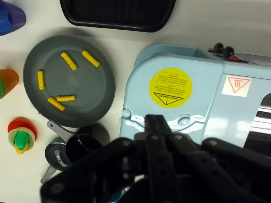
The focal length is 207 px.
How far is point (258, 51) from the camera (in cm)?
46.7
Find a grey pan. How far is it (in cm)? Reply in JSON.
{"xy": [69, 82], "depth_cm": 57.5}
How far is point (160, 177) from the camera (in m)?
0.086
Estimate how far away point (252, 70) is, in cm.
29.9
